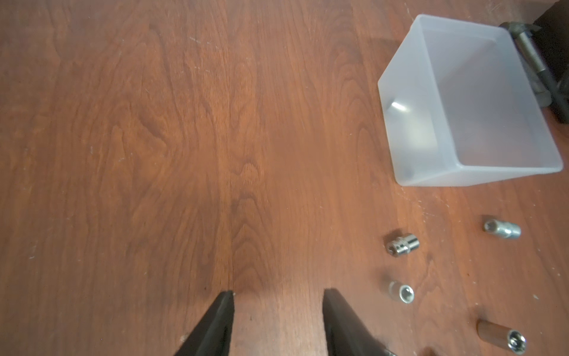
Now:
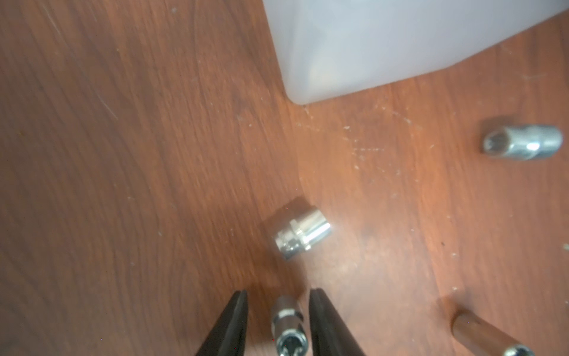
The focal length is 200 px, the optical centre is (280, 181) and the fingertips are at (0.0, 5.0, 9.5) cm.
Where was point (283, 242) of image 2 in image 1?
[397, 244]
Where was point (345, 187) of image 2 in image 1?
[419, 230]
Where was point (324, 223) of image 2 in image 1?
[416, 240]
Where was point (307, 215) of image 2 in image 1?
[407, 235]
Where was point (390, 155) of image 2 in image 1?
[440, 220]
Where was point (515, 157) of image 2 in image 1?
[500, 235]
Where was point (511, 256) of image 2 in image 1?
[505, 293]
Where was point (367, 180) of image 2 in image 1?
[429, 229]
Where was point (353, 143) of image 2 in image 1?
[422, 209]
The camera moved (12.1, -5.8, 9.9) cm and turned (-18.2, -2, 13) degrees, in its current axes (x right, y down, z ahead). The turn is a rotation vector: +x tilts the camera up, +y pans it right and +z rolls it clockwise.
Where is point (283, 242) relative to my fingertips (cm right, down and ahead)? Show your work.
Match in image 1: (397, 244)
Lens distortion: small
With the camera's turn undone = (397, 244) rotated by (18.2, 2, -13) degrees = (407, 151)
Shift in x = 407 - 283 = 124 px
Pixels from centre = 407 - 280 = 127 px
Depth = (focal length * move right - pixels from centre * move ahead) / shift = (200 * 12.1 - 127 * 9.9) / 124 = (2420 - 1257.3) / 124 = 1162.7 / 124 = 9.4 cm
Right of the camera ≈ 0.1 cm
Down from the camera ≈ 2.7 cm
Offset = (right, down, depth) - fingertips = (0.1, 2.7, 9.4) - (0.0, 5.0, 9.5) = (0.1, -2.3, -0.1) cm
Is that point where the fingertips would close? no
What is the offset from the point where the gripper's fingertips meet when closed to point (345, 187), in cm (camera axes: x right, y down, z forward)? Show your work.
Match in image 1: (419, 230)
Lens distortion: small
With the camera's turn undone = (419, 230) rotated by (18.2, 2, -13) degrees = (430, 132)
Shift in x = 430 - 345 = 85 px
Pixels from centre = 430 - 280 = 150 px
Depth = (focal length * move right - pixels from centre * move ahead) / shift = (200 * 12.1 - 150 * 9.9) / 85 = (2420 - 1485) / 85 = 935 / 85 = 11.0 cm
Right of the camera = (x - centre x) * depth / focal length = (345 - 280) * 11.0 / 200 = 3.6 cm
Down from the camera = (y - centre y) * depth / focal length = (187 - 181) * 11.0 / 200 = 0.3 cm
Offset = (right, down, depth) - fingertips = (3.6, 0.3, 11.0) - (0.0, 5.0, 9.5) = (3.6, -4.7, 1.5) cm
Is that point where the fingertips would close? no
